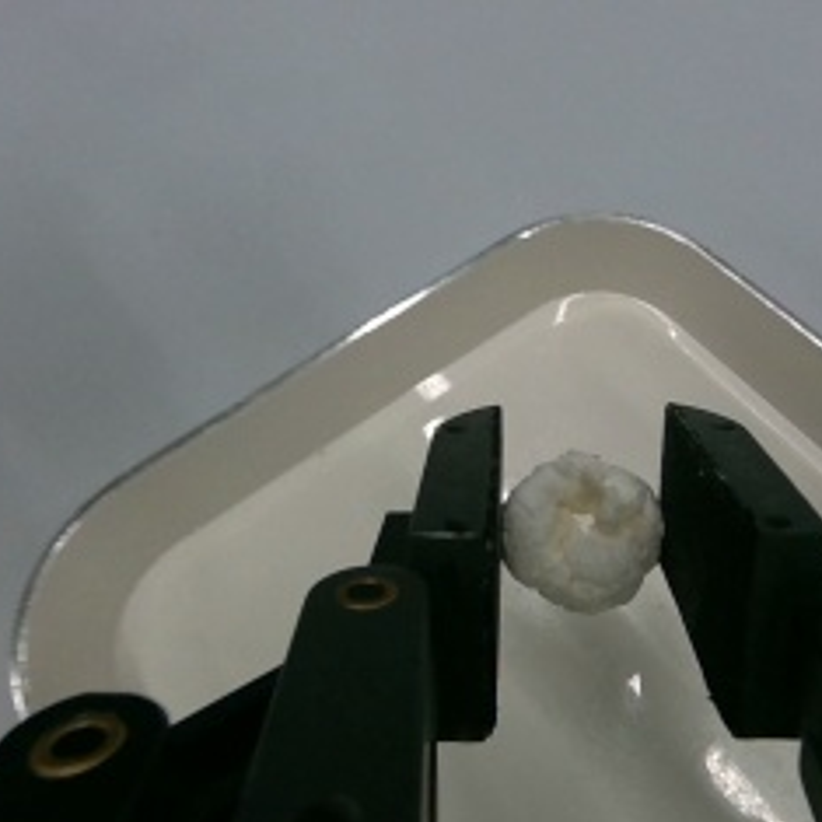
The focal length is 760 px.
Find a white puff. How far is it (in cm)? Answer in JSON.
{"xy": [585, 526], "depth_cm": 8.5}
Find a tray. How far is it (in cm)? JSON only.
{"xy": [596, 323], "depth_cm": 17.2}
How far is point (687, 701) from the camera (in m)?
0.128
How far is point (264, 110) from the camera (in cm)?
23.0
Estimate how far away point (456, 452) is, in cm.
9.3
